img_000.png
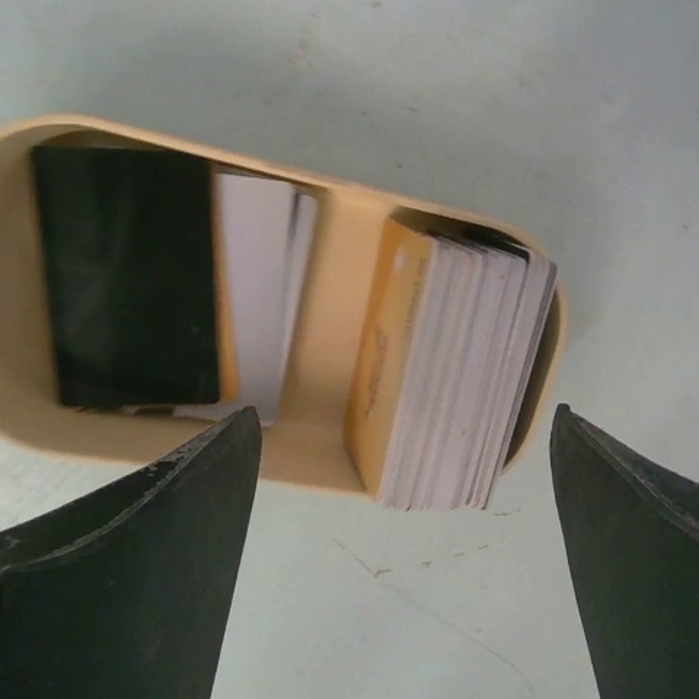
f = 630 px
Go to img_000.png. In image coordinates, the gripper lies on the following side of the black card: right.
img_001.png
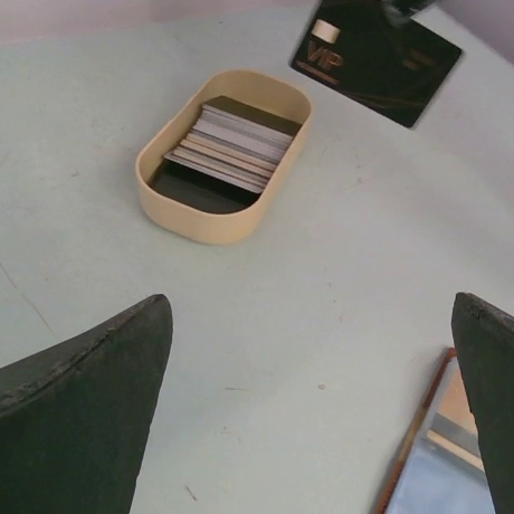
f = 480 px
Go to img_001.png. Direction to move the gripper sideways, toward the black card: right.
